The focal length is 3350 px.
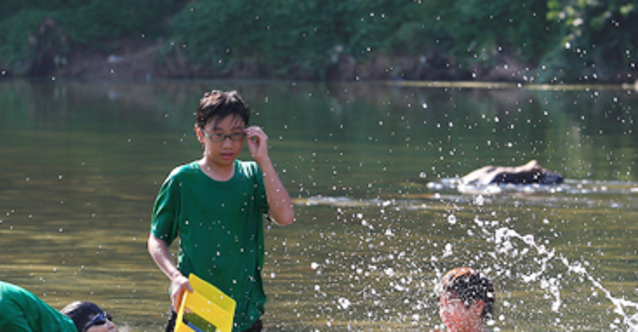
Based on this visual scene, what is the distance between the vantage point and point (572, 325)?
65.6 ft

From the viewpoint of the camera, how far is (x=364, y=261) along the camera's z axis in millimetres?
24565

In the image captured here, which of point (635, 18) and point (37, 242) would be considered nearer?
point (37, 242)

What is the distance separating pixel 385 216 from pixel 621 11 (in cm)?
4730

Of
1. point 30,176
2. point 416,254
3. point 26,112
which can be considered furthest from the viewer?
point 26,112

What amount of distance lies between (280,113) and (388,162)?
18293 millimetres

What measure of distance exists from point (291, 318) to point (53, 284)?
229cm

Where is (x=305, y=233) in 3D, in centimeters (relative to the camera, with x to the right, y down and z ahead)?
(-11, 56, 2758)

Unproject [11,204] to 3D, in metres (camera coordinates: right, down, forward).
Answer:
(-2.85, 0.35, 30.95)

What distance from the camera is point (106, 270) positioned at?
23.3m

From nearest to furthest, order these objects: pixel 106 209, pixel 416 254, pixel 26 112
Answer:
pixel 416 254 → pixel 106 209 → pixel 26 112

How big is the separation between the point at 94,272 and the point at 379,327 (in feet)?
11.6

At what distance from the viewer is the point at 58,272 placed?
22.9 meters

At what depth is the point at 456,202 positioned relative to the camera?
3217 cm

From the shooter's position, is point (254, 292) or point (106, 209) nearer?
point (254, 292)

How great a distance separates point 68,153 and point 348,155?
11.6 feet

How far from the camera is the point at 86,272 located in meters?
23.0

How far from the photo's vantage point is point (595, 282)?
22.7 m

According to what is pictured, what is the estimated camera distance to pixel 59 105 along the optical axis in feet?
214

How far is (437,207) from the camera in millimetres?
31290

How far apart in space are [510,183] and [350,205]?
4358mm

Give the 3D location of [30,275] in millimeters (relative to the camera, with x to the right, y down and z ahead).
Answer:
(-1945, 738, 22546)

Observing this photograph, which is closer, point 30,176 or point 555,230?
point 555,230
